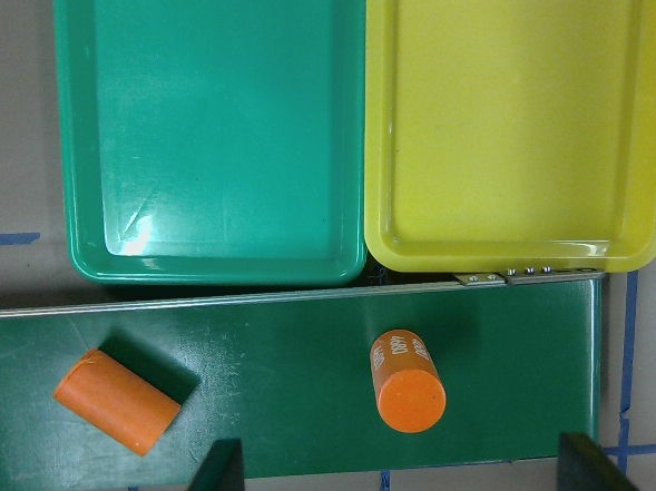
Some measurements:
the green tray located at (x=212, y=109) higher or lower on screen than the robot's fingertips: higher
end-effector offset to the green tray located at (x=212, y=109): 139 millimeters left, 155 millimeters up, 303 millimeters forward
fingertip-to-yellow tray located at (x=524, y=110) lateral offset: 133 millimeters right
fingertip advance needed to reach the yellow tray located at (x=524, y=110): 316 millimeters
